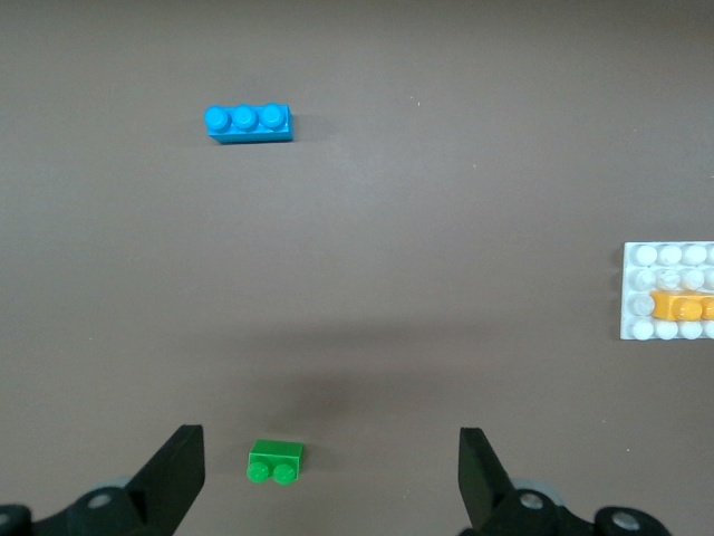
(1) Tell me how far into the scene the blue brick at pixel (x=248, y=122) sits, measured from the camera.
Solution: It's about 482 mm away.
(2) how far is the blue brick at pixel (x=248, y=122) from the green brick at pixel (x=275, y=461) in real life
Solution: 401 mm
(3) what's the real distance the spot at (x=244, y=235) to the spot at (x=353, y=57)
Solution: It's about 257 mm.
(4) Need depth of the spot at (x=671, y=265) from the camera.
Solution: I'd say 545 mm.
